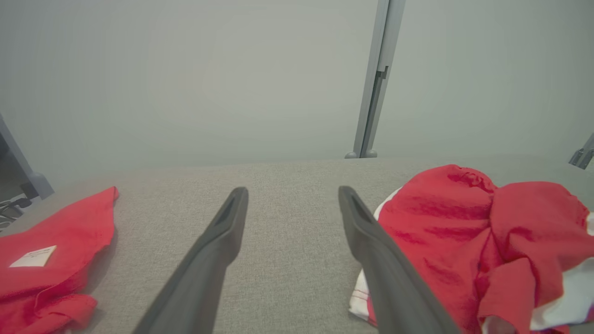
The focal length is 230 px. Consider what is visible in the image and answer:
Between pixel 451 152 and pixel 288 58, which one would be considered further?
pixel 451 152

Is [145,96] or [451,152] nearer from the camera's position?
[145,96]

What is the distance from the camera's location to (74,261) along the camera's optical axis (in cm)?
20.9

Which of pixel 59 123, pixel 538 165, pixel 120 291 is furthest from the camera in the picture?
pixel 59 123

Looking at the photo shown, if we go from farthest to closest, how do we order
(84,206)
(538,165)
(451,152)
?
1. (451,152)
2. (538,165)
3. (84,206)

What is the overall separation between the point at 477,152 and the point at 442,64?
0.401 meters

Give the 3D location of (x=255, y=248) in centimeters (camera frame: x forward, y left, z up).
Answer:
(24.6, 4.6, -7.7)

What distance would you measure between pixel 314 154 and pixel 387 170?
0.364 metres

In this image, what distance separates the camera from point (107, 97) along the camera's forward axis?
56.8 cm

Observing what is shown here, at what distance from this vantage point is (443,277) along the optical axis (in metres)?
0.192

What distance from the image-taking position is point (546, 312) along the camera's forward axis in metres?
0.166

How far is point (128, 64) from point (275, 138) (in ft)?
1.355

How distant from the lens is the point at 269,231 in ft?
0.881

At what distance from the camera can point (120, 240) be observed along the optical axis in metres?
0.256

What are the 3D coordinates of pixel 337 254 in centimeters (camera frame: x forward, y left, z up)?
(24.2, -4.2, -8.2)

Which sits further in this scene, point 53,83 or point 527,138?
point 527,138

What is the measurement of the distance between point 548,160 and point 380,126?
41.7 centimetres

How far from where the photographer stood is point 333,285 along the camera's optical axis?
8.34 inches

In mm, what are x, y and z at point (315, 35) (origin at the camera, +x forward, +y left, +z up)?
(576, -45, 363)

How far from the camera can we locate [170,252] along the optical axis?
9.50 inches

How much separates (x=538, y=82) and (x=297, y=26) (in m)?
0.833

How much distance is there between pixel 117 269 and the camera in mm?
222
